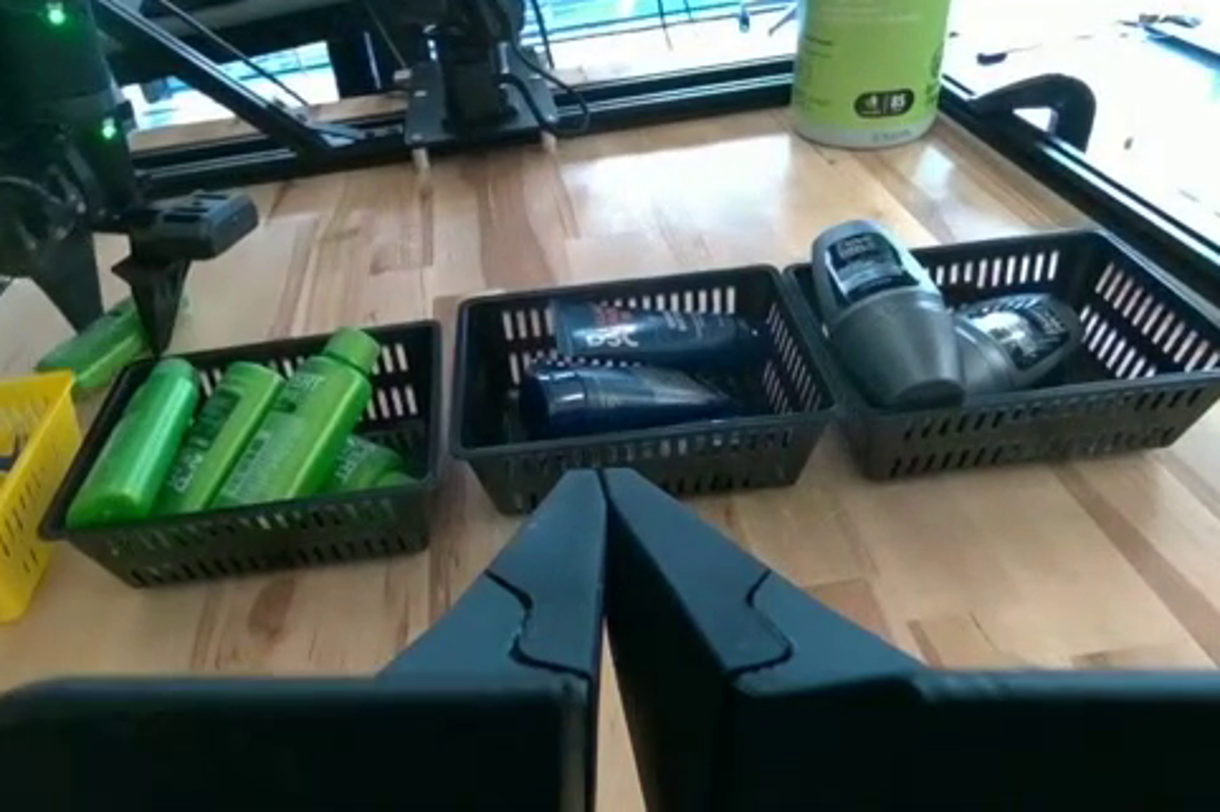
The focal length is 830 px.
Someone sees this photo reflected in a mirror. Which half, left or right, should they look at to find the part of the black tray at column 350, row 524? Right.
To drag the black tray at column 350, row 524 toward the middle of the image, which side of it do you hold, right or left? Right.
Panning which way, left or right, would bring the green bottle at column 125, row 479 through the centre of the view before it exits? Left.
If an object sitting exactly at the photo's centre swapped places with the green bottle at column 125, row 479, which way would the green bottle at column 125, row 479 move, left or right? Right.
